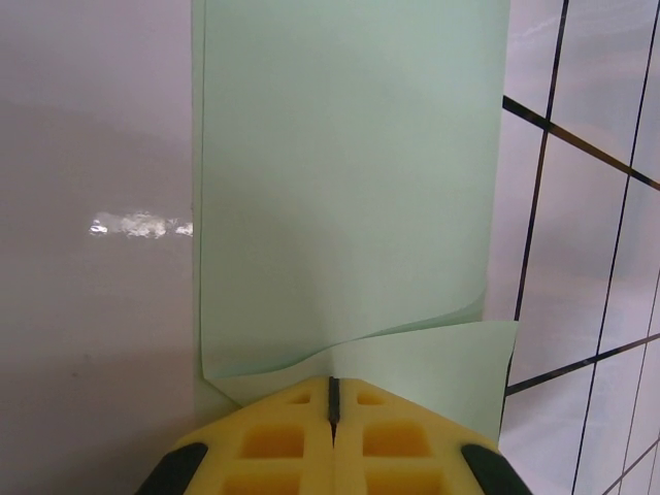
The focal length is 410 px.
Q: Which one's further back, the spot at (210, 149) or the spot at (424, 52)?
A: spot at (424, 52)
Q: Please verify whether the lens is less than 100 millimetres from the spot at (245, 88).
A: yes
Q: If you measured straight from the spot at (583, 341) to the spot at (187, 199) with a ruler, what would you get? I need it in mm. Leave out the unit.
A: 207
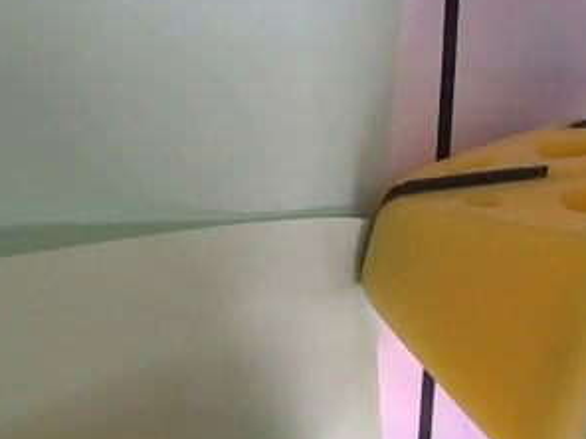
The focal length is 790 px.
Q: Which one's further back, the spot at (507, 145) or the spot at (230, 406)?
A: spot at (507, 145)
Q: Please verify whether the lens is less than 40 millimetres from the spot at (375, 32).
A: no
Q: If you measured straight from the spot at (139, 301) to the spot at (507, 145) with a ruler, what would you get? I need it in mm. Leave out the unit.
A: 64
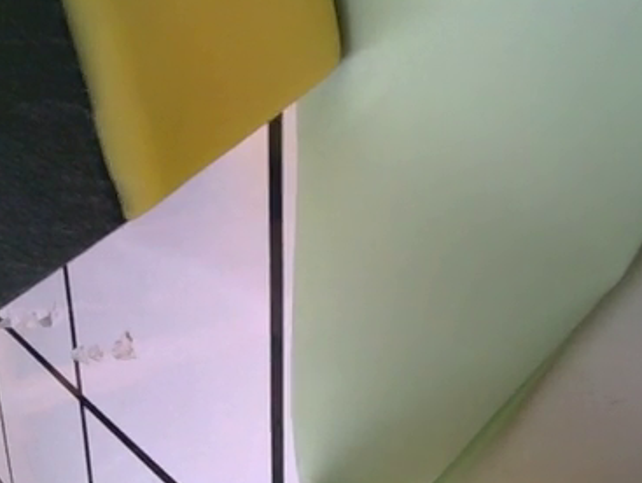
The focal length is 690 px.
Q: Please verify whether the lens is less than 36 millimetres from the spot at (583, 387).
A: no
Q: If you measured straight from the spot at (583, 387) to the spot at (397, 315) with a ruler, what would you get? I need it in mm. Leave out the unit.
A: 28
